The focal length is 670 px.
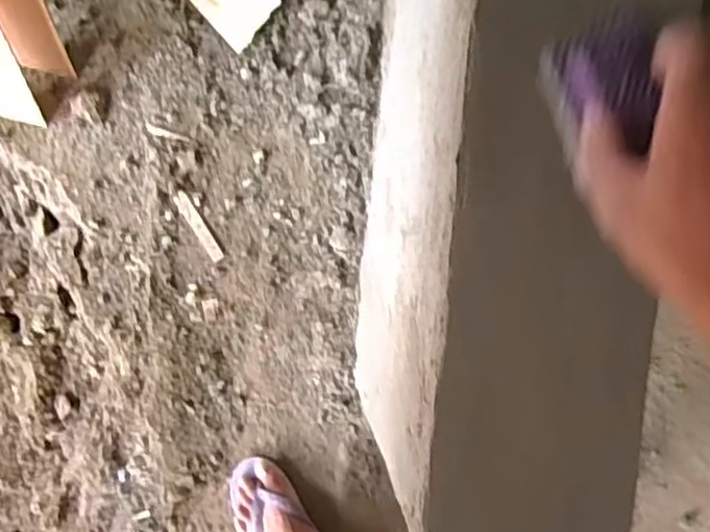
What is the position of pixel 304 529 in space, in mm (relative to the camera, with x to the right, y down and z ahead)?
(-75, 401, 975)

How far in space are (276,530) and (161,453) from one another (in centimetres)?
22.2

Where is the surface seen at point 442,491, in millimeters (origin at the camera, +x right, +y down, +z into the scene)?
(51, 132, 374)

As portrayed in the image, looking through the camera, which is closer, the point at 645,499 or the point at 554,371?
the point at 554,371

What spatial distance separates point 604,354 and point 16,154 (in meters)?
0.99

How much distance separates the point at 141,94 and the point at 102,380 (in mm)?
455

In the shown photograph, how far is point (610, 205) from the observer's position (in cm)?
33.0

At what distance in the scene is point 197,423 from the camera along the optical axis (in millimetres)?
1045

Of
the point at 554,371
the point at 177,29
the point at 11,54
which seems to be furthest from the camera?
the point at 177,29

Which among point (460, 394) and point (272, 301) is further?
point (272, 301)

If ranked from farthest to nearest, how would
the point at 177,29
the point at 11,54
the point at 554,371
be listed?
the point at 177,29, the point at 11,54, the point at 554,371

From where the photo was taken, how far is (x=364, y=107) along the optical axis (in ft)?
3.41

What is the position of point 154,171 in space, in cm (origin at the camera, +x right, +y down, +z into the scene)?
(-30.4, -13.9, 105.9)

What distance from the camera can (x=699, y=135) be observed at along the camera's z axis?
295 millimetres

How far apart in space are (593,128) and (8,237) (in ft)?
3.47

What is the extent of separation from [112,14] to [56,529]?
32.05 inches

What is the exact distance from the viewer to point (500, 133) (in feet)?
1.25

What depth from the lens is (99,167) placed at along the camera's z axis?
3.497 feet

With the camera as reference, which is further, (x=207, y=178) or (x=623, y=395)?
(x=207, y=178)

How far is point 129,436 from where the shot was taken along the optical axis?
1.04m

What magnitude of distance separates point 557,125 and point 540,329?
11.3cm

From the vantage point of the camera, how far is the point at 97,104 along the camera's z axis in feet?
3.46

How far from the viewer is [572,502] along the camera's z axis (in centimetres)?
37.3
